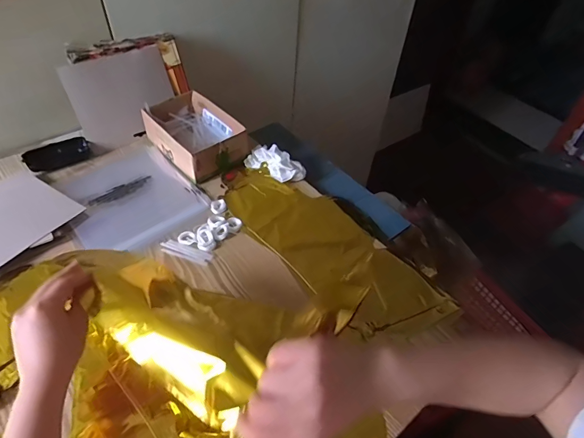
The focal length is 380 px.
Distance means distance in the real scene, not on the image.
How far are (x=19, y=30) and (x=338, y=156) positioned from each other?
1.219 meters

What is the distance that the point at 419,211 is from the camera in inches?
40.70

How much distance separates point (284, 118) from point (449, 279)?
25.46 inches

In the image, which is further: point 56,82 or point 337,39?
point 337,39

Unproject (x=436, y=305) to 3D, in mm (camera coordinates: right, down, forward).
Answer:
(221, 133, 587)

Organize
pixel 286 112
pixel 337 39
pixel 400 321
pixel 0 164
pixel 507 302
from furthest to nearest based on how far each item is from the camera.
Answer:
1. pixel 337 39
2. pixel 286 112
3. pixel 507 302
4. pixel 0 164
5. pixel 400 321

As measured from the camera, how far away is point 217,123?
2.614 ft

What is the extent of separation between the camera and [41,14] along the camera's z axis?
27.02 inches

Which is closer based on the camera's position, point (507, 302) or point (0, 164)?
point (0, 164)

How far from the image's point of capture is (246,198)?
0.708 meters

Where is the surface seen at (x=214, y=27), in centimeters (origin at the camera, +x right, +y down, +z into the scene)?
(-18.3, -44.8, 90.3)

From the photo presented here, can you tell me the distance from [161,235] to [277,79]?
61.9 cm

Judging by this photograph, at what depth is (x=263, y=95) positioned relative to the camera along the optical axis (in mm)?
1059

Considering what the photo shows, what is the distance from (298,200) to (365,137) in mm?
1009

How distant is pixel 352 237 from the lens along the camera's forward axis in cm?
64.3

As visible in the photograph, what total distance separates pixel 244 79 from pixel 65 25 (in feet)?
1.391

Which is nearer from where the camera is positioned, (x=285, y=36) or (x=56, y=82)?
(x=56, y=82)

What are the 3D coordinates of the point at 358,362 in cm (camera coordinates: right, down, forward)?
(5.2, 11.1, 29.7)

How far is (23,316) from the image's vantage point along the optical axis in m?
0.366

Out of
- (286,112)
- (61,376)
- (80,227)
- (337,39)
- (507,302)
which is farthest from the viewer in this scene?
(337,39)

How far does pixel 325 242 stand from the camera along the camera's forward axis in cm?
64.2

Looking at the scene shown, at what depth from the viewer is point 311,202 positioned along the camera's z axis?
705 millimetres

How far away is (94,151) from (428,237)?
0.827 m
